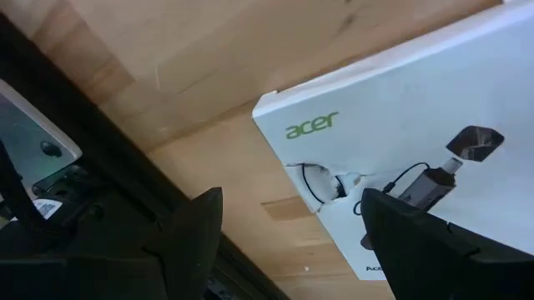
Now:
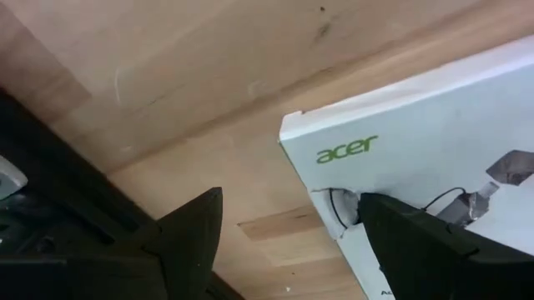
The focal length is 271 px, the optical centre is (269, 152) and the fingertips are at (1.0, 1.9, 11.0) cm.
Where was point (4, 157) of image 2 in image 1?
[65, 133]
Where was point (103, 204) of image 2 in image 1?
[143, 178]
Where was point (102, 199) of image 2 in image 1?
[142, 174]
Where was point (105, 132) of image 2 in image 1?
[146, 114]
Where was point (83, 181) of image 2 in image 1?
[126, 156]
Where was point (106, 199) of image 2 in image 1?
[145, 174]
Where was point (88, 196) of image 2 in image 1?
[130, 170]
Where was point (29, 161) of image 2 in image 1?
[84, 137]
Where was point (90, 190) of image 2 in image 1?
[132, 165]
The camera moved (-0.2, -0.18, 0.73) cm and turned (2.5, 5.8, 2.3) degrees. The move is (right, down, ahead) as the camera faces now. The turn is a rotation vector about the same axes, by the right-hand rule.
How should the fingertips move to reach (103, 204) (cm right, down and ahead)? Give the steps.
In image 1: (143, 178)
Lens distortion: small
Corrected for the turn = (143, 178) rotated by (-2.5, -5.8, -2.3) degrees = (108, 198)
Shift in y = 198 - 204 = -6 px, too small to triangulate
Depth: about 13.2 cm
Right of the camera = (x - centre x) * depth / focal length = (103 - 269) * 13.2 / 271 = -8.1 cm
Down from the camera = (y - centre y) * depth / focal length = (204 - 152) * 13.2 / 271 = 2.5 cm
Offset = (right, down, depth) - fingertips = (-8.1, 2.5, 13.2) - (1.0, 1.9, 11.0) = (-9.1, 0.6, 2.2) cm
Is that point where the fingertips would close? no
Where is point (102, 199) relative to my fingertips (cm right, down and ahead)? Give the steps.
In image 1: (142, 174)
Lens distortion: small
Corrected for the turn = (142, 174) rotated by (-2.5, -5.8, -2.3) degrees = (107, 193)
Shift in y = 193 - 199 = -6 px, too small to triangulate
Depth: about 13.1 cm
Right of the camera = (x - centre x) * depth / focal length = (102 - 269) * 13.1 / 271 = -8.1 cm
Down from the camera = (y - centre y) * depth / focal length = (199 - 152) * 13.1 / 271 = 2.3 cm
Offset = (right, down, depth) - fingertips = (-8.1, 2.3, 13.1) - (1.0, 1.9, 11.0) = (-9.1, 0.4, 2.1) cm
Is that point where the fingertips would close? no
